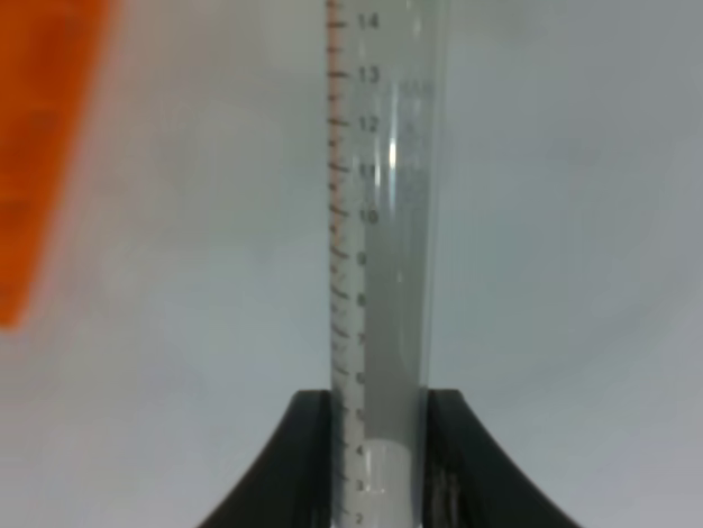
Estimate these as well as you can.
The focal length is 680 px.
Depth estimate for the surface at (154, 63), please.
20.0 cm

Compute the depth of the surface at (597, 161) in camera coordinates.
20.1 cm

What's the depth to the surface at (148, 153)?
20.4 cm

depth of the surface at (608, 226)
20.3 cm

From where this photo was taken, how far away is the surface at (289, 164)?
20.3 cm

